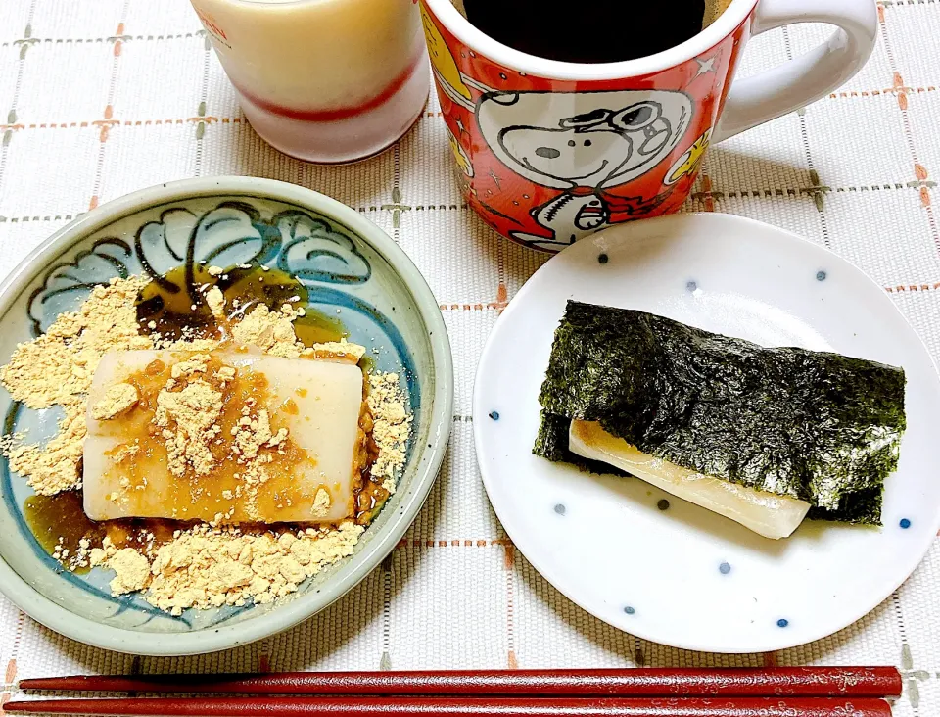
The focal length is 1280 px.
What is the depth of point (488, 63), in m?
0.303
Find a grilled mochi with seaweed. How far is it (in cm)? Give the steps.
Location: (722, 418)
Endpoints: (545, 377), (895, 459)
Size in pixels = sqrt((895 - 545)^2 + (459 - 377)^2) = 359 px
Physical size ≈ 9.4 cm
Depth = focal length * physical size / size in pixels = 1280 * 9.4 / 359 = 33.5 cm
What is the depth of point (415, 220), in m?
0.389
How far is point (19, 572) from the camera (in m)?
0.329
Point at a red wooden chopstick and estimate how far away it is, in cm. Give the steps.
Location: (535, 681)
Endpoints: (21, 681), (898, 681)
Size in pixels = 898 - 21 = 877 px
Physical size ≈ 22.5 cm
Depth = focal length * physical size / size in pixels = 1280 * 22.5 / 877 = 32.8 cm
